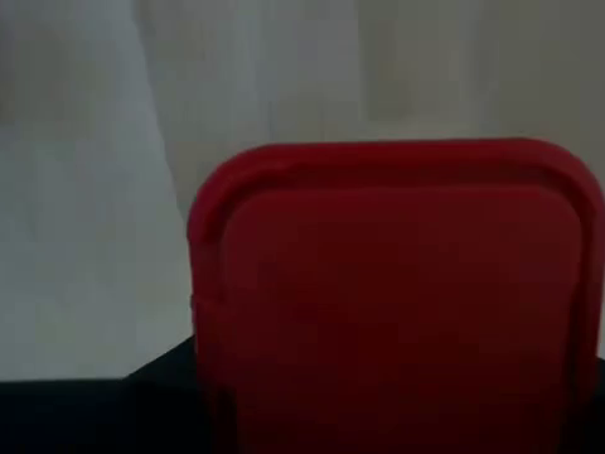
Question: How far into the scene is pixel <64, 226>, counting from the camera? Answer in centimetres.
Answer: 18.3

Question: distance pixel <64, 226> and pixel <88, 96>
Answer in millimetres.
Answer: 57

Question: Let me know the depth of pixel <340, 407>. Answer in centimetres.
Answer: 6.0

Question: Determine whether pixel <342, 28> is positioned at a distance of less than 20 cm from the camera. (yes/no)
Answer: Yes.

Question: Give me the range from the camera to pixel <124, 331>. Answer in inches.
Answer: 7.6

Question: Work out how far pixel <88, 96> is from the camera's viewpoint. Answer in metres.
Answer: 0.170

